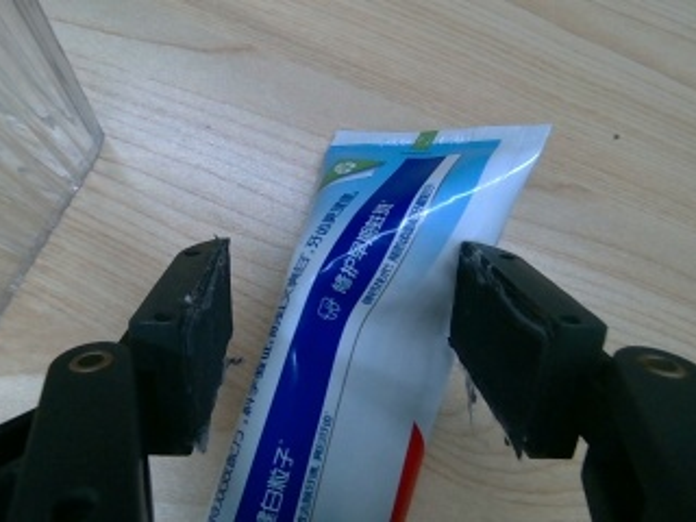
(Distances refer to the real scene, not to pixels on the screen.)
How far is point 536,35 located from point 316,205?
0.352 ft

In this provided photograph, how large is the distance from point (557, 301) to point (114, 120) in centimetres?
12.3

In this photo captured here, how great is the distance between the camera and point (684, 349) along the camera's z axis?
0.491ft

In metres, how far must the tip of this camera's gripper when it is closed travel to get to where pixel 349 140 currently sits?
0.05

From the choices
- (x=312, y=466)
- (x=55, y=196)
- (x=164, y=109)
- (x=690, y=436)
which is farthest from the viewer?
(x=164, y=109)

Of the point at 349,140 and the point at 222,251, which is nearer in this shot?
the point at 222,251

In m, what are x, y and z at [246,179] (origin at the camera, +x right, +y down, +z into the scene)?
(-0.029, -0.024, 0.134)

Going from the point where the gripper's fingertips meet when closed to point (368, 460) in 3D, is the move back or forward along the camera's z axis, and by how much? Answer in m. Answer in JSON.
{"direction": "back", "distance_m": 0.018}

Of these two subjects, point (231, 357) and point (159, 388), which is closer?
point (159, 388)

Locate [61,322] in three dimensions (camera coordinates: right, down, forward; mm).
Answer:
(-75, 16, 117)

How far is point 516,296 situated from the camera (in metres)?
0.08

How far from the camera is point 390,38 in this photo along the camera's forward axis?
0.505 feet

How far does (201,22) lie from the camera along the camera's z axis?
0.14m

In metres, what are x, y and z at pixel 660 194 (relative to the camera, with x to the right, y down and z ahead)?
(0.099, -0.021, 0.160)

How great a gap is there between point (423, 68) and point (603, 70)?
0.06m

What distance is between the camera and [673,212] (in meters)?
0.16

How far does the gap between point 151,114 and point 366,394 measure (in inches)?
3.93

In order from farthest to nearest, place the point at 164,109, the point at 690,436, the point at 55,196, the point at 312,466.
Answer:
the point at 164,109 > the point at 55,196 > the point at 312,466 > the point at 690,436

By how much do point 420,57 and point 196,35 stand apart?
71mm

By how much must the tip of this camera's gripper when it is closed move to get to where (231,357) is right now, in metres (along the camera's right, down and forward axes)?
(-0.029, 0.019, 0.011)

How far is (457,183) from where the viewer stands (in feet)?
0.34

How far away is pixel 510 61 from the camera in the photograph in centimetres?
16.0

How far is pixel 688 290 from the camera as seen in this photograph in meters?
0.15

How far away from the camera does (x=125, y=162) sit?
129mm

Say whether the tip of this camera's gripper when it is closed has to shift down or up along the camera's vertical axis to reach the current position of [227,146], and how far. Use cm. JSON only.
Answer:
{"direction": "up", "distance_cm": 4.0}

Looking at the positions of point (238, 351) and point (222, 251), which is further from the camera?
point (238, 351)

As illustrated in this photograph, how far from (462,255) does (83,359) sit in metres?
0.07
